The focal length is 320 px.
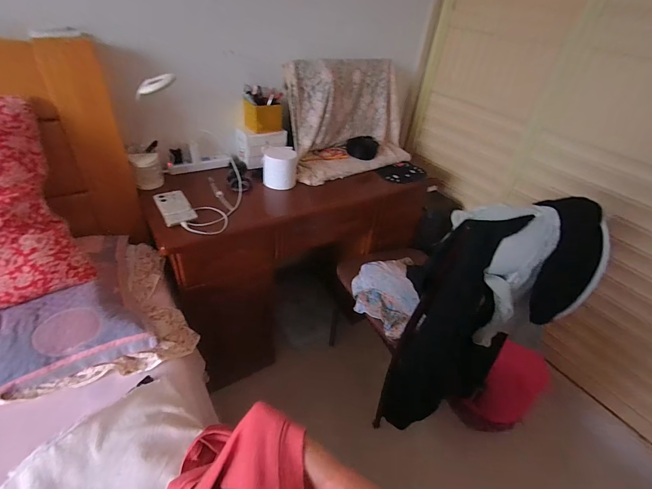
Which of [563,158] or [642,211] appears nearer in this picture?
[642,211]

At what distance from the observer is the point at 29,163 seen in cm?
70.4

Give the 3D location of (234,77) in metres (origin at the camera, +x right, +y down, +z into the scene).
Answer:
(-0.315, -0.571, 1.113)

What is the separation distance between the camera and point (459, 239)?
2.217 feet

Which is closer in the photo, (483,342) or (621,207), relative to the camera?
(483,342)

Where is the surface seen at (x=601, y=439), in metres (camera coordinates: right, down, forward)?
(1.083, 0.765, 1.276)

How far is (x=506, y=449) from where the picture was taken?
138.5cm

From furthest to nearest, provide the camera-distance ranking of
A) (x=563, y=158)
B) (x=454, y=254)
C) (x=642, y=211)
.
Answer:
(x=563, y=158) > (x=642, y=211) > (x=454, y=254)

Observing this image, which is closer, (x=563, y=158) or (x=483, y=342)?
(x=483, y=342)

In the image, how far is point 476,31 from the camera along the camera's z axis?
1.383 meters

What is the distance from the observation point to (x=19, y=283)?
67.4 cm

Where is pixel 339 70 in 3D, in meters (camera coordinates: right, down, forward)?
(0.050, -0.639, 1.191)

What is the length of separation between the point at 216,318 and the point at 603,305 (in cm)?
144.0

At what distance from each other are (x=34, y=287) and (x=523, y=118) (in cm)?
164.4

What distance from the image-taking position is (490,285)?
2.092 ft

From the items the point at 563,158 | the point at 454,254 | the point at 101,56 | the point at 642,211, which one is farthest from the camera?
the point at 563,158

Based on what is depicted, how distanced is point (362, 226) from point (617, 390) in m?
1.156

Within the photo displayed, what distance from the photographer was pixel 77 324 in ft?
2.245

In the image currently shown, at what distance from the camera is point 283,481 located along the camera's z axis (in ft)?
0.697

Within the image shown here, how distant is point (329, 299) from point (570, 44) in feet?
4.222

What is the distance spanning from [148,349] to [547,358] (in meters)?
1.484

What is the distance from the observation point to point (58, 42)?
0.738 m

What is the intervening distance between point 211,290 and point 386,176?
0.779 meters
